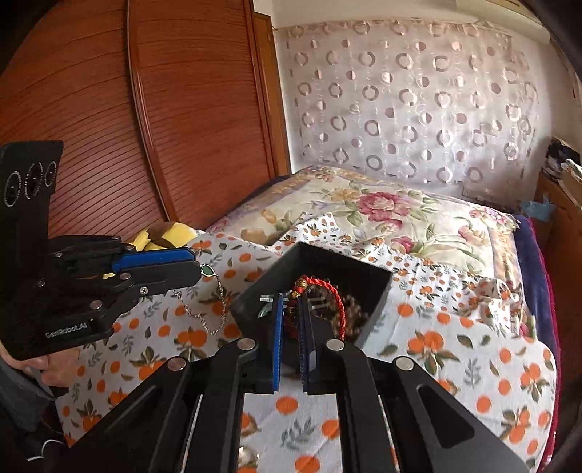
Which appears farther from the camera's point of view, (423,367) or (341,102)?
(341,102)

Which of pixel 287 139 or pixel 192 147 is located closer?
pixel 192 147

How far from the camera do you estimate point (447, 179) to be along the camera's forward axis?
1.498m

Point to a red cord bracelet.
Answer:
(337, 297)

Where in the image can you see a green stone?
(207,270)

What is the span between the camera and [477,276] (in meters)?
0.543

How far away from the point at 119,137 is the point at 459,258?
1332 mm

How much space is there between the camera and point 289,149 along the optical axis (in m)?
2.258

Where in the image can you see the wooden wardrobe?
(109, 109)

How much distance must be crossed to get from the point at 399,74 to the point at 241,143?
1.407m

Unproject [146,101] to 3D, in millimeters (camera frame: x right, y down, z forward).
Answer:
(-551, -553, 598)

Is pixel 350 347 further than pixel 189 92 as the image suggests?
No

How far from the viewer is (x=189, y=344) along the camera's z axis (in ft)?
0.787

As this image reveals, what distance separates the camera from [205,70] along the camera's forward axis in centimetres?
74.4

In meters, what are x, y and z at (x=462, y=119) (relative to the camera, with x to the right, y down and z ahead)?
(1.349, -0.982, 1.143)

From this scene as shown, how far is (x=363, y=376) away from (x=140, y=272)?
0.407 ft

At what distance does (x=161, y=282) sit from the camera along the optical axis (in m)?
0.113

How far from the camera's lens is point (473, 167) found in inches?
50.87

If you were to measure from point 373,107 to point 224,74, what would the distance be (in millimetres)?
1289

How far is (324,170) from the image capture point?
133.9cm

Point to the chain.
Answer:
(222, 295)
